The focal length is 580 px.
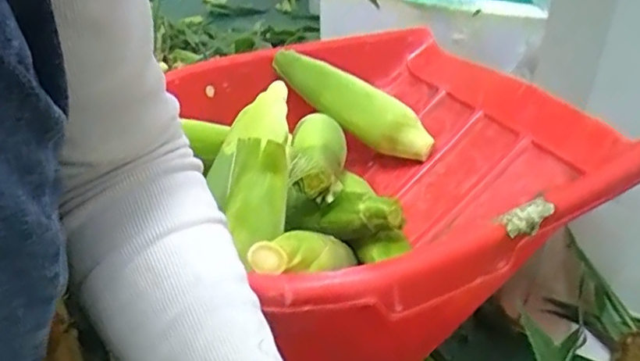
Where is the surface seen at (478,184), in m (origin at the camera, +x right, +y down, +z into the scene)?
(0.161, 0.004, 0.591)

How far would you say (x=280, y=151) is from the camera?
1.609 ft

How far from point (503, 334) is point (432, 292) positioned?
326 mm

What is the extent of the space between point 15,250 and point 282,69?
0.603 metres

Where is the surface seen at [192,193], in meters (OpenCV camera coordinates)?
(-0.071, 0.007, 0.323)

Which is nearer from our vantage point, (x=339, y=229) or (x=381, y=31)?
(x=339, y=229)

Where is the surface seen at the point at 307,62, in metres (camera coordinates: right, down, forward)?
(-0.016, -0.146, 0.727)

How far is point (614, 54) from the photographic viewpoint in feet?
1.857

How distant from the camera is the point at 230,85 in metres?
0.757

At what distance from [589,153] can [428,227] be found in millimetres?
165

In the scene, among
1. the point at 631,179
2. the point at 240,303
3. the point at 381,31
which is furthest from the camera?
the point at 381,31

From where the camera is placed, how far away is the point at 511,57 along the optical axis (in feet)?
2.590

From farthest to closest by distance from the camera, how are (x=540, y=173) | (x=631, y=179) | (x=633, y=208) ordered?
1. (x=633, y=208)
2. (x=540, y=173)
3. (x=631, y=179)

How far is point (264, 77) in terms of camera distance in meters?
0.754

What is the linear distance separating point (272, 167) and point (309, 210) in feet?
0.211

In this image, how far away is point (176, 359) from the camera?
0.854ft

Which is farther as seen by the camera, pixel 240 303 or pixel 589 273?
pixel 589 273

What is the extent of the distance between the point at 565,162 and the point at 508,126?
0.237 feet

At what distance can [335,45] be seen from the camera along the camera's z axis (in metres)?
0.898

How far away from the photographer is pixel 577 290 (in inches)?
25.45

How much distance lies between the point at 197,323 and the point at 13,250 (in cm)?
11.6

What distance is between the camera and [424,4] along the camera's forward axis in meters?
0.858

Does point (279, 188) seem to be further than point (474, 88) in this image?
No
